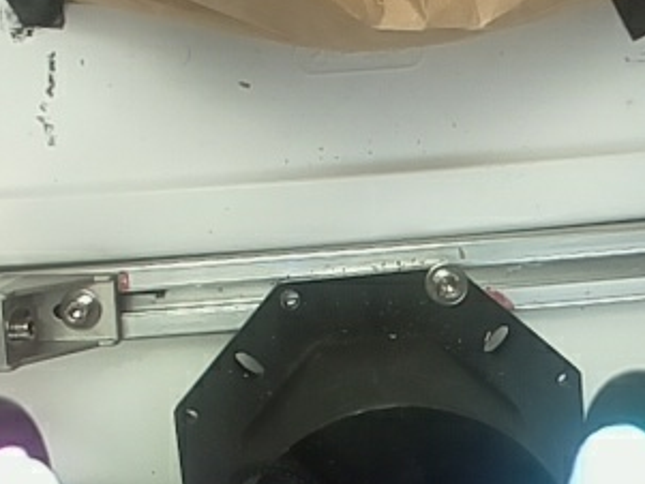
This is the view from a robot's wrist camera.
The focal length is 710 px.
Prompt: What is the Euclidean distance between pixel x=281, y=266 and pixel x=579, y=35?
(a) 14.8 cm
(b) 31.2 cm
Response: (a) 14.8 cm

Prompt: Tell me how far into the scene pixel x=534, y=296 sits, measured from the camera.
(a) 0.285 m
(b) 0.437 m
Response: (a) 0.285 m

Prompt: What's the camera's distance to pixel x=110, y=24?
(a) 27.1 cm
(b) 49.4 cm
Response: (a) 27.1 cm

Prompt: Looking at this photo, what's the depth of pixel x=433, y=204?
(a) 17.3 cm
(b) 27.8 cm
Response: (b) 27.8 cm

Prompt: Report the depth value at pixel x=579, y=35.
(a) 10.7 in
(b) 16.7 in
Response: (a) 10.7 in

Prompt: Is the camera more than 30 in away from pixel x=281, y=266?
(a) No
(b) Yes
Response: (a) No

